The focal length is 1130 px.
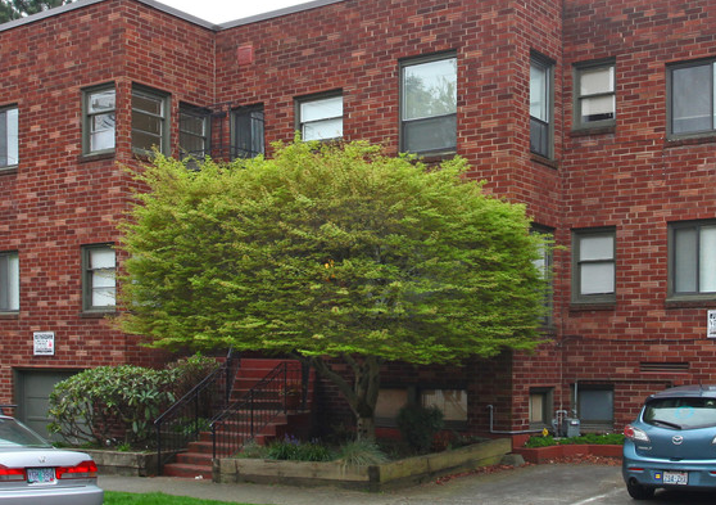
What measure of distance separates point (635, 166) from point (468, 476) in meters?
6.01

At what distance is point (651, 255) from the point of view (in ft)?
61.2

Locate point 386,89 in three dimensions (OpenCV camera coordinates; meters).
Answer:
(0.51, -2.91, 20.18)

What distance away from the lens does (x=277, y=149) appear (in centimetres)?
1678

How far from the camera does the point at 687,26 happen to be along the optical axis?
18.4 meters

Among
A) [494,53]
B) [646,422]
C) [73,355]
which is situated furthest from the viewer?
[73,355]

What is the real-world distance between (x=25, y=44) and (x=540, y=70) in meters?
10.5

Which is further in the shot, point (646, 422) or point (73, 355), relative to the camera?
point (73, 355)

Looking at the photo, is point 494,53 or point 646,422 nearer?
point 646,422

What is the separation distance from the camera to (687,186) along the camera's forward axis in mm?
18333

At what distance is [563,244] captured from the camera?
1964 cm

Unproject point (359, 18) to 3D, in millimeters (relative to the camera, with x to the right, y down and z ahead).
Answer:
(30, -4254, 20581)

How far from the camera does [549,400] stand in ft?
63.4

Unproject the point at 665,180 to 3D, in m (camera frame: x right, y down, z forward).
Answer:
(5.12, -1.19, 18.55)

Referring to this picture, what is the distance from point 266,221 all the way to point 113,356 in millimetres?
7207

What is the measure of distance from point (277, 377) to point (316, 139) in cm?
438

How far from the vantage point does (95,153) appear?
21.8 m

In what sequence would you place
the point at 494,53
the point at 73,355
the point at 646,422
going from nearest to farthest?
the point at 646,422
the point at 494,53
the point at 73,355

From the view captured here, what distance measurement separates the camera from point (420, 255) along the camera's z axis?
49.5 feet

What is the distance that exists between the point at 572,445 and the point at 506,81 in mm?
6011

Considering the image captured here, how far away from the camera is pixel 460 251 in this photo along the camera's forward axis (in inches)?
597

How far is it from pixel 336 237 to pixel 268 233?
1.11 m

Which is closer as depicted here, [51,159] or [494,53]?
[494,53]
